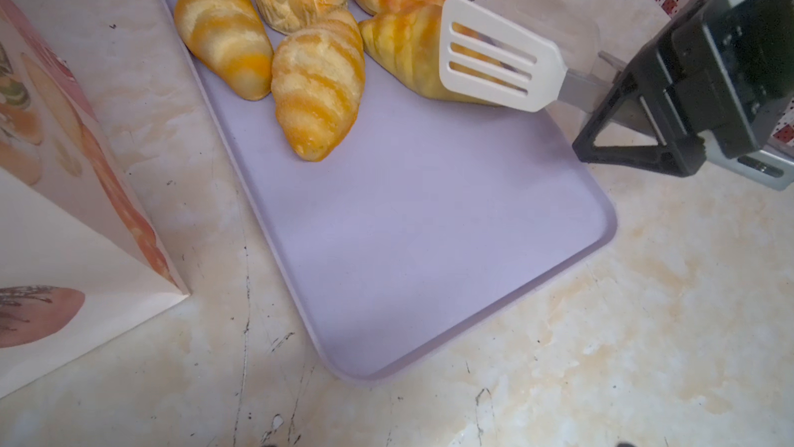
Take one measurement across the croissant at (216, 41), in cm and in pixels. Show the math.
Real size ≈ 5.5 cm
Opposite edges: (193, 54), (259, 18)
Size in the image = √((259 - 193)² + (54 - 18)²) = 75 px
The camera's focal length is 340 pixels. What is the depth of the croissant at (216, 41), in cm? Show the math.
Depth = focal length · real size / size in the image = 340 · 5.5 / 75 = 24.9 cm
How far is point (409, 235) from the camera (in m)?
0.256
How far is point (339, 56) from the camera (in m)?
0.248
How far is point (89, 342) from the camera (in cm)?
18.5
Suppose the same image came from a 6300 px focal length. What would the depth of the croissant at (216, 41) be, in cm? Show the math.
Depth = focal length · real size / size in the image = 6300 · 5.5 / 75 = 462.0 cm
